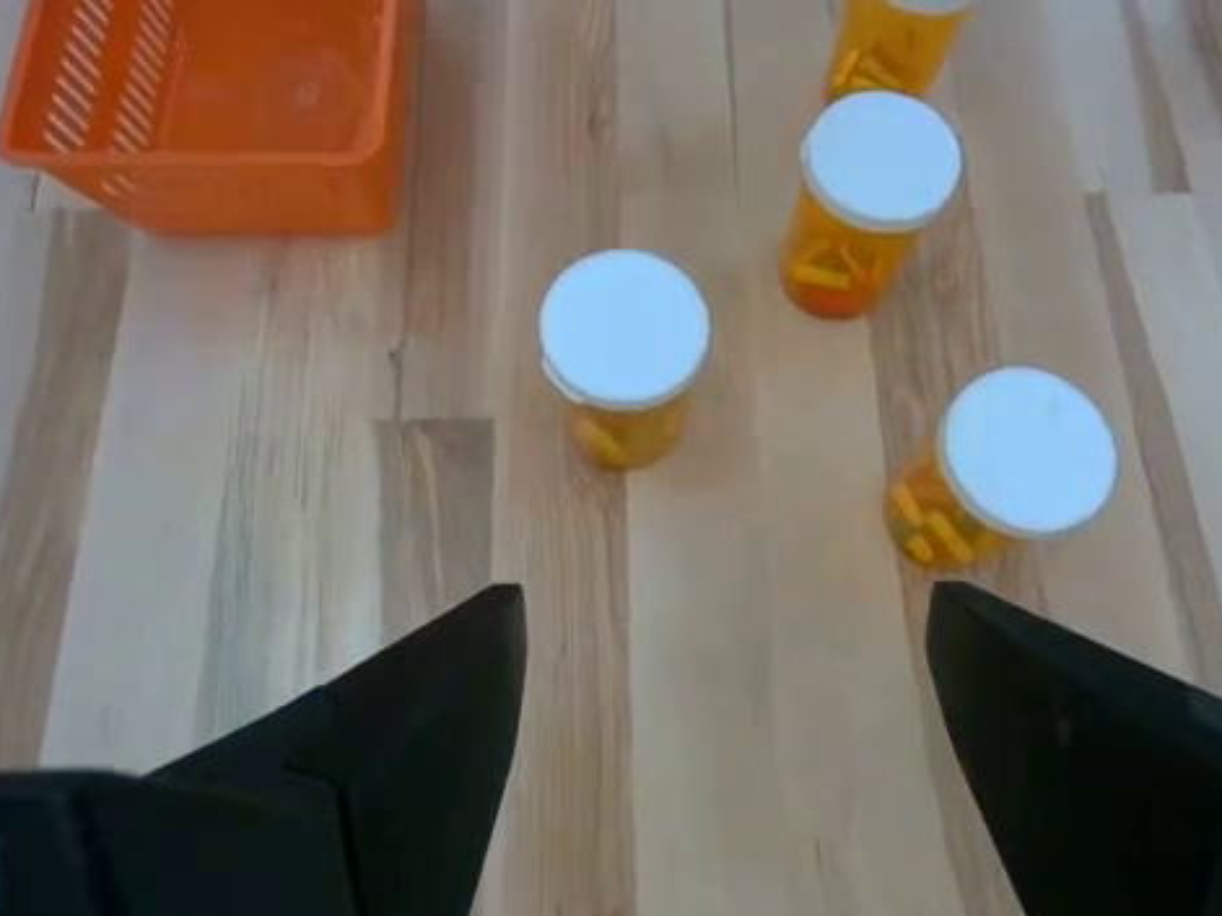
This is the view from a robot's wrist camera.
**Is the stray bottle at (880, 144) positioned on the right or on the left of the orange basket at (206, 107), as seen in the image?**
right

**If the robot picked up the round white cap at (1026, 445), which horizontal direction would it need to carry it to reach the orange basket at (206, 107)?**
left

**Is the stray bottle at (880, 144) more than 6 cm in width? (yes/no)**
no

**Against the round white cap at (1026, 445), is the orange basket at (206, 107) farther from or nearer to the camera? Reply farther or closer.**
farther

